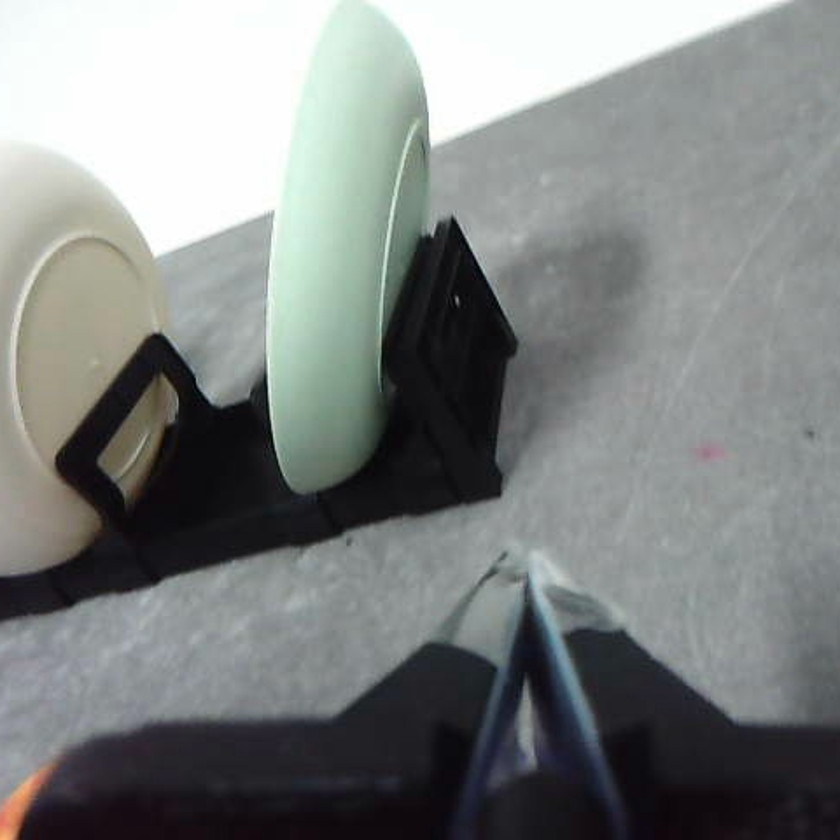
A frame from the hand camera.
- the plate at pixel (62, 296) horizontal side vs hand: left
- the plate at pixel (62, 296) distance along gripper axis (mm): 226
